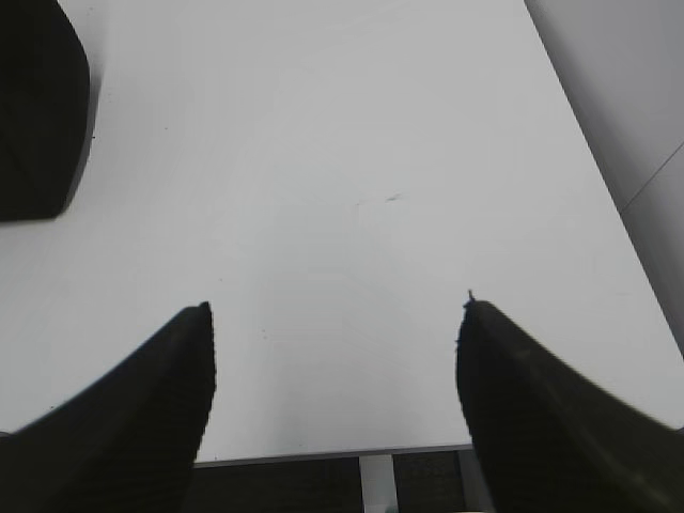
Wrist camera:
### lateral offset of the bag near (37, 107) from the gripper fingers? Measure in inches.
It's 7.4 inches to the left.

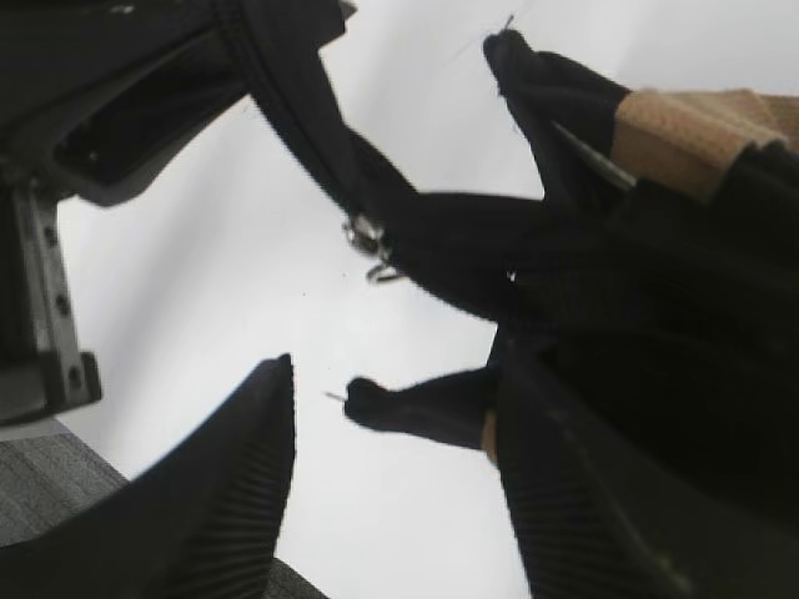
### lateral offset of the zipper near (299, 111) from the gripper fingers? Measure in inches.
It's 0.7 inches to the left.

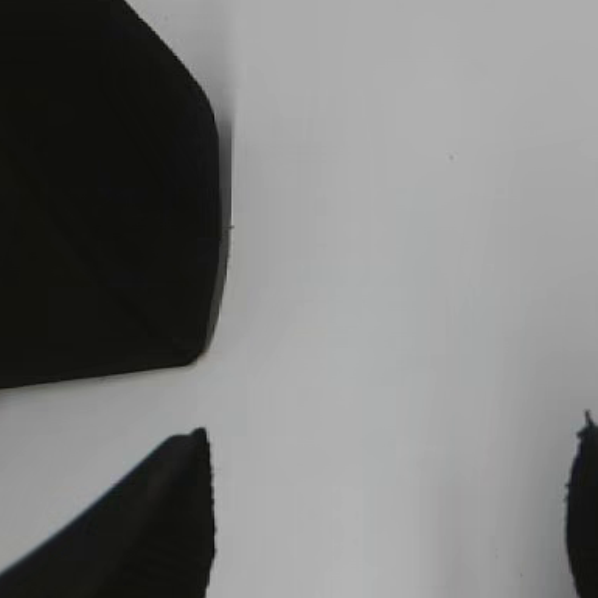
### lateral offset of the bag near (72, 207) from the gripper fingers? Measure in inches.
It's 4.6 inches to the left.

